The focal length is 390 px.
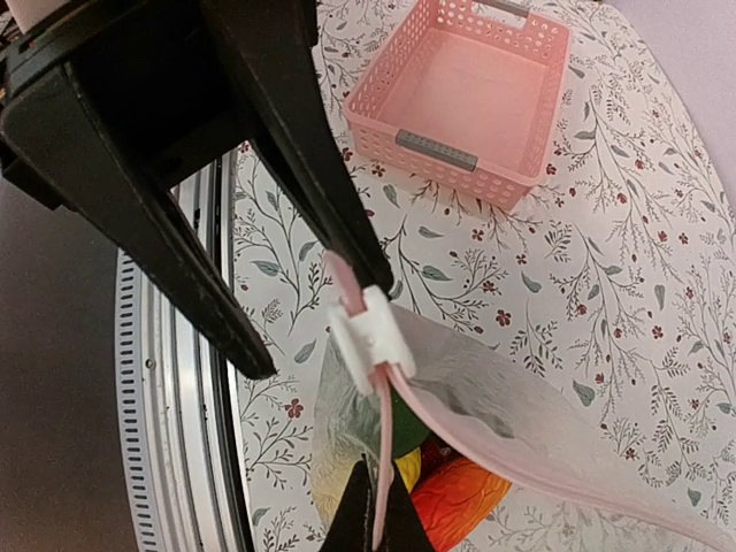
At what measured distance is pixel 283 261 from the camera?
408 millimetres

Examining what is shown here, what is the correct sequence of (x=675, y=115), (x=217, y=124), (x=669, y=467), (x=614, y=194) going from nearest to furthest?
(x=217, y=124) → (x=669, y=467) → (x=614, y=194) → (x=675, y=115)

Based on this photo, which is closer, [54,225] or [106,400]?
[106,400]

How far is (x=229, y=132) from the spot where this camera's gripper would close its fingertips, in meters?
0.112

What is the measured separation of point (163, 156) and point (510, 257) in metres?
0.366

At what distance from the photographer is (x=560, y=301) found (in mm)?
385

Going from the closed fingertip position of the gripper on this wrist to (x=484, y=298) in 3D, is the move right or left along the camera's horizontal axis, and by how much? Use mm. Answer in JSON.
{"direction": "right", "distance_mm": 116}

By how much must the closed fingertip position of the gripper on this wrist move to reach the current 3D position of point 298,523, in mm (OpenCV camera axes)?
(-72, 193, 234)

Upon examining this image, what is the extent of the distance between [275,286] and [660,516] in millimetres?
515

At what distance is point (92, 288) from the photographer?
0.405m

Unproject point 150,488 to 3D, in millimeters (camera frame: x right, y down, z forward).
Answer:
(-239, 233, 335)

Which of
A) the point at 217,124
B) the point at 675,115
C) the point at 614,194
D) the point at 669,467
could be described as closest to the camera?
the point at 217,124

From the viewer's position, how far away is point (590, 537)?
12.04 inches

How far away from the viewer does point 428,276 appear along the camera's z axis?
0.398m

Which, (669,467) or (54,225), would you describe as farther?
(54,225)

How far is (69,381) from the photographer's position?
1.215 ft

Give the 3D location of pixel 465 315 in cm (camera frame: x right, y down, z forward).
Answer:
(9.5, 4.2, 38.5)

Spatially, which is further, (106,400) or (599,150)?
(599,150)

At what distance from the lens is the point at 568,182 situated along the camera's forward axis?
0.428 m

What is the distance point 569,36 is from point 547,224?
0.855ft

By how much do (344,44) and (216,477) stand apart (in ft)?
1.903

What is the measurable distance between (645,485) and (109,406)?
24.09 inches

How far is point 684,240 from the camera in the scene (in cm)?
40.1

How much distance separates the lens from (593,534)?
0.307m

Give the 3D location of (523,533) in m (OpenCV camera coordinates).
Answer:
(0.155, 0.262, 0.315)

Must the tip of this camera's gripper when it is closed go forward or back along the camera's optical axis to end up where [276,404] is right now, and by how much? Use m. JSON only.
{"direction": "forward", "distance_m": 0.271}

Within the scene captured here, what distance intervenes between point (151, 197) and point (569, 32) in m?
0.543
